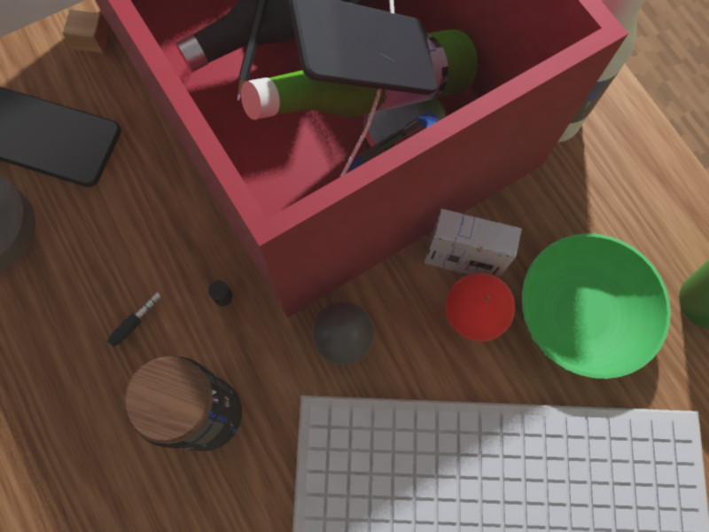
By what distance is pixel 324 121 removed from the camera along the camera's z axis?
2.298 ft

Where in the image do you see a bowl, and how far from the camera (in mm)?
(596,306), 648 mm

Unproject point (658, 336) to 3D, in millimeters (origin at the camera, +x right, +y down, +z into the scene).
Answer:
(271, 63, 609)

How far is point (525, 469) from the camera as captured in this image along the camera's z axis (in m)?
0.595

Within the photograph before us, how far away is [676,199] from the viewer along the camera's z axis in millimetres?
684

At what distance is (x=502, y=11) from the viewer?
58.4 centimetres

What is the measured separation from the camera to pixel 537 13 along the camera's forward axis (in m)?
0.542

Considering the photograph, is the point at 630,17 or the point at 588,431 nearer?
the point at 630,17

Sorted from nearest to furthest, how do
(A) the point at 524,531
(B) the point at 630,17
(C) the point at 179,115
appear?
(C) the point at 179,115 < (B) the point at 630,17 < (A) the point at 524,531

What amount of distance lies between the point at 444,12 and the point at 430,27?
46 millimetres

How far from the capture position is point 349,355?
591 millimetres

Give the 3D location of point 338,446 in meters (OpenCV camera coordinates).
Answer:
(-0.014, 0.158, 0.596)

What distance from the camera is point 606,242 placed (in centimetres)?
63.2

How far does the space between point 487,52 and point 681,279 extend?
11.32 inches

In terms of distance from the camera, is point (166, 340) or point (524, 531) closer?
point (524, 531)

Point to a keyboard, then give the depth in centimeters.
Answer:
(495,468), 59.3 centimeters

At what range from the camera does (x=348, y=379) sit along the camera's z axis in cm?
63.0

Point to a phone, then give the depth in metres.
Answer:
(362, 46), 0.536 metres

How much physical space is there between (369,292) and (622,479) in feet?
0.912

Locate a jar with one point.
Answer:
[182, 405]

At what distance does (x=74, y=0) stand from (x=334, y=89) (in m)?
0.805
